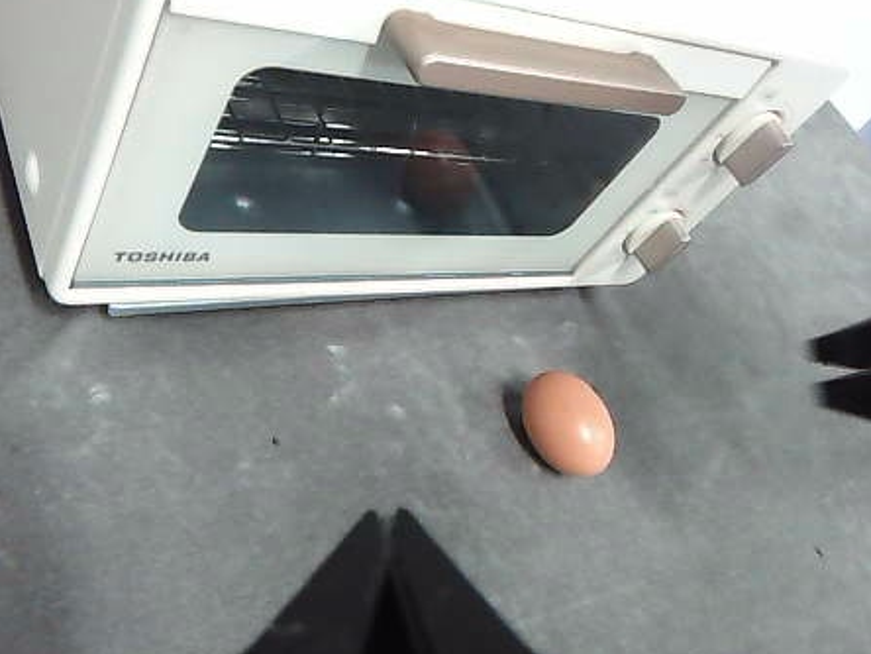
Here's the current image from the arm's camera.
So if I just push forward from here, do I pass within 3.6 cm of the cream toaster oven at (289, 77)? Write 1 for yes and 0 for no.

0

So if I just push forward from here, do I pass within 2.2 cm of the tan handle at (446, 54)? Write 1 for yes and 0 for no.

0

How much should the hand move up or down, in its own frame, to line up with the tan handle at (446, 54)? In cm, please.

It's 5.0 cm up in the gripper's frame.

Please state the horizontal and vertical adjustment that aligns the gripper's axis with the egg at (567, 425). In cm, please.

The gripper should go 9.1 cm right and 14.2 cm down.

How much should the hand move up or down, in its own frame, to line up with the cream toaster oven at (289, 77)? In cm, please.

You'd move 4.1 cm up.

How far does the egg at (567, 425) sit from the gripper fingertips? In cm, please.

Looks like 35.2 cm.

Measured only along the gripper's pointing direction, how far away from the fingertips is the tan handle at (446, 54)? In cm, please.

Approximately 20.0 cm.

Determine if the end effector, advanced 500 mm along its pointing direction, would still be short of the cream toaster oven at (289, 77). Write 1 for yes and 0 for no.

0

